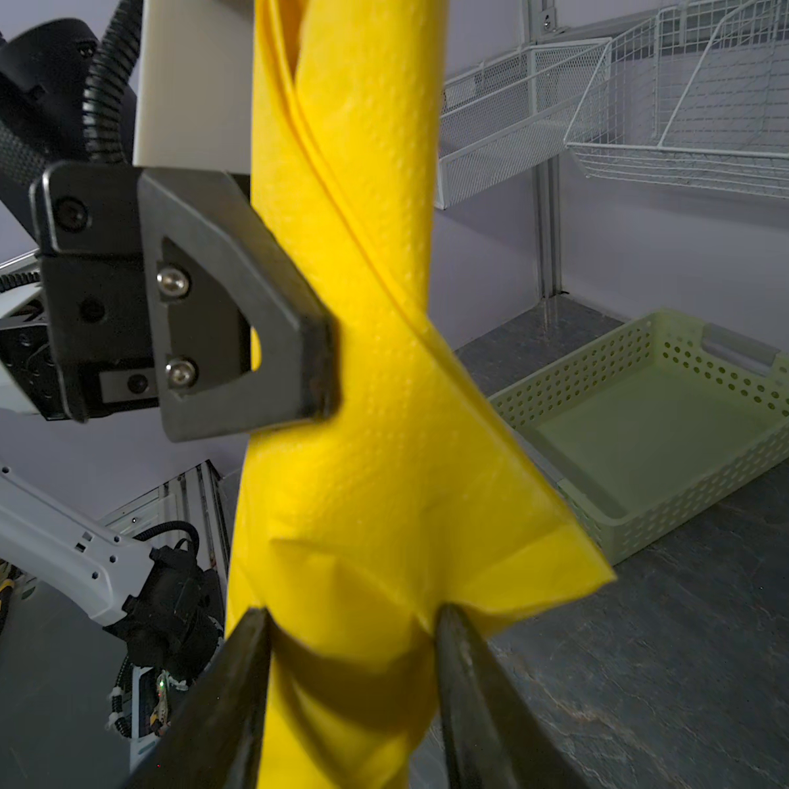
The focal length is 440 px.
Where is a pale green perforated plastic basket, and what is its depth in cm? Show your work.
Position in the image: (667, 412)
Edges: (625, 325), (730, 492)
Span in pixels = sqrt((730 - 625)^2 + (492 - 325)^2) = 197 px
True span ≈ 22.9 cm
Distance = focal length * true span / span in pixels = 440 * 22.9 / 197 = 51.1 cm
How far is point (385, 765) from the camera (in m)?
0.095
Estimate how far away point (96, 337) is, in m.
0.118
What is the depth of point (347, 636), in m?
0.084
